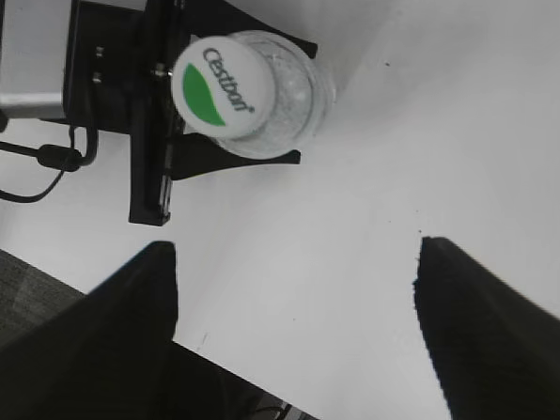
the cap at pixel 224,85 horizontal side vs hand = left
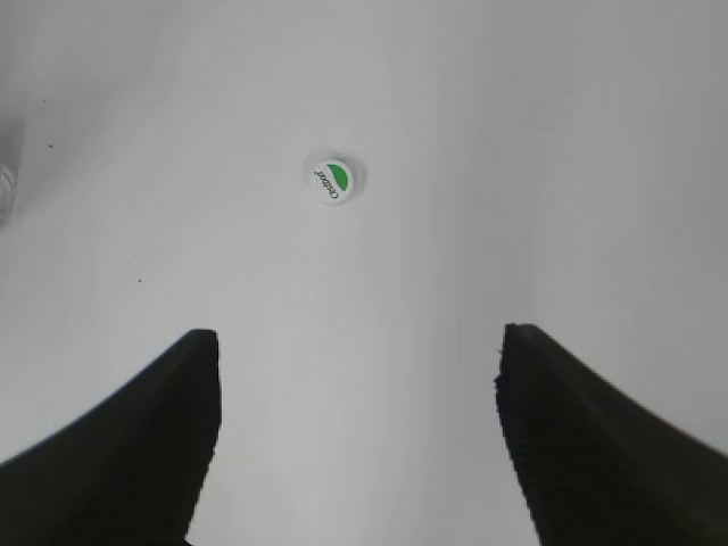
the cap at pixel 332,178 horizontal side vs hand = left
